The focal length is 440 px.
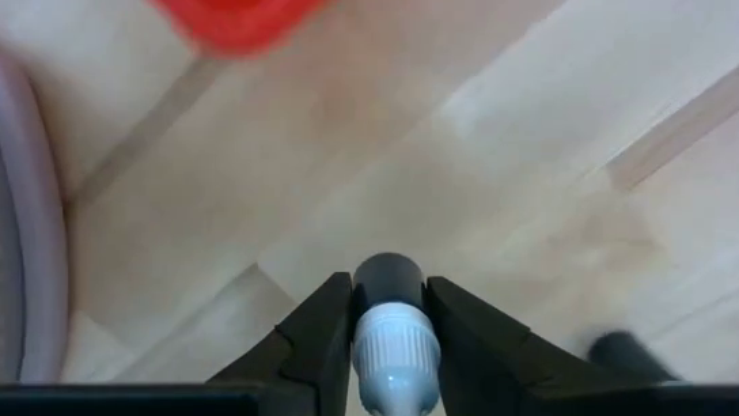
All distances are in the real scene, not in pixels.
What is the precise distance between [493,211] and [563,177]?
0.02 meters

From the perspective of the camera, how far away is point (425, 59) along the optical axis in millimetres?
117

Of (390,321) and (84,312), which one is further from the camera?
(84,312)

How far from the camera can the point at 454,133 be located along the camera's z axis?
0.12 meters

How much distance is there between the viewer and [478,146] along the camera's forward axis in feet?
0.41

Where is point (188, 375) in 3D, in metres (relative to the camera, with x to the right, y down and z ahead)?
(-0.061, 0.056, 0.143)

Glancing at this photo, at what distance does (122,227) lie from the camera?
0.413 ft

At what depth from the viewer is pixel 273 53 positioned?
11.4 cm

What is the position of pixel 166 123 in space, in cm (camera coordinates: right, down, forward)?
(-5.6, -2.3, 11.8)

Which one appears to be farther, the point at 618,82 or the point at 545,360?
the point at 618,82

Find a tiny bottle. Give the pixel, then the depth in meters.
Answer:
[393, 362], 0.079 meters

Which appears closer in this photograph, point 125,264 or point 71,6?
point 71,6

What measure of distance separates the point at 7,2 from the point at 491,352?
138mm

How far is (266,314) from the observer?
13.8 centimetres

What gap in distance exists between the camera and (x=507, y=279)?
13.9 cm

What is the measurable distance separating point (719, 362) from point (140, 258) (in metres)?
0.19

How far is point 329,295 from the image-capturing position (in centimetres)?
9.2

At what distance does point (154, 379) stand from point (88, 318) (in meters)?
0.03
